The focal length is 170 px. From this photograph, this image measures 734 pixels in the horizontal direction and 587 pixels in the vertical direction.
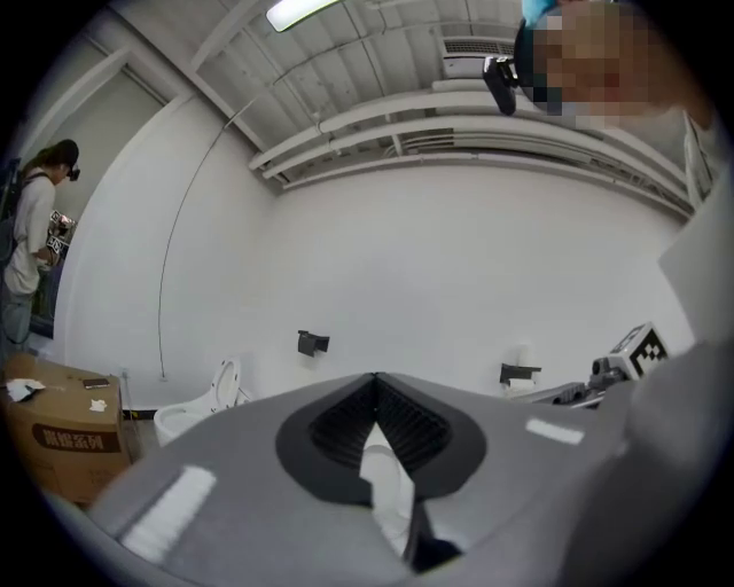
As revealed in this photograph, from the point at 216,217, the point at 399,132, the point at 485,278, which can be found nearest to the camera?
the point at 485,278

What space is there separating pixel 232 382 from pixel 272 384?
33.5 centimetres

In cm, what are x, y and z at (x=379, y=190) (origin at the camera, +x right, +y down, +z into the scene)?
(8.3, -77.7, 121.1)

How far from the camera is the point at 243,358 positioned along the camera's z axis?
4.093 feet

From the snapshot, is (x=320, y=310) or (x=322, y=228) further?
(x=322, y=228)

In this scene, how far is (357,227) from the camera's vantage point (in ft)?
3.871

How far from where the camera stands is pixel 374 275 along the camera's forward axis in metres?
1.033

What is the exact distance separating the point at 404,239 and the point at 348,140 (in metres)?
0.892

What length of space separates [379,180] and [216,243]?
4.925 feet

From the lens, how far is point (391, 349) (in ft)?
2.903

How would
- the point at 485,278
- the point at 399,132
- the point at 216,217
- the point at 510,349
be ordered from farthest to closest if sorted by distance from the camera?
the point at 216,217
the point at 399,132
the point at 485,278
the point at 510,349

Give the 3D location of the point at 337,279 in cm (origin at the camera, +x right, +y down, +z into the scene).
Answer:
(-19.9, -8.4, 111.6)

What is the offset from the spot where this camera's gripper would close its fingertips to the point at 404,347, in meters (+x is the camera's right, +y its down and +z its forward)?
(0.180, 0.239, 0.754)

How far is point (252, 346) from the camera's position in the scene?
1.238 metres

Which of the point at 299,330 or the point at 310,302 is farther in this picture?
the point at 310,302

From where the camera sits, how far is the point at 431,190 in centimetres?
105.9

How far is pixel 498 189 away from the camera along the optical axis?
0.893 metres

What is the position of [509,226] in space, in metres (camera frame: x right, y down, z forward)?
(0.840, -0.390, 0.819)

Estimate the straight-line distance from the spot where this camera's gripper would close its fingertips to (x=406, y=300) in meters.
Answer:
0.840

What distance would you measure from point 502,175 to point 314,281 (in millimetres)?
1555

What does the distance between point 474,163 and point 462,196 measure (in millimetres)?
360

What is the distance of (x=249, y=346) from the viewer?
1252 mm

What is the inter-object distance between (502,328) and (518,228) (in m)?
0.606

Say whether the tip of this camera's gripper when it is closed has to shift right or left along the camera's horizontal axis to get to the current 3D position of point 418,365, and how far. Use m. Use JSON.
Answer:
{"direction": "right", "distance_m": 0.245}

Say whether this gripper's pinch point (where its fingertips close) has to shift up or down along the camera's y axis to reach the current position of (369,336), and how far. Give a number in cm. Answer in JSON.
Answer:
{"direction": "down", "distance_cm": 19.6}

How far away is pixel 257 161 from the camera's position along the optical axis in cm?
124.0
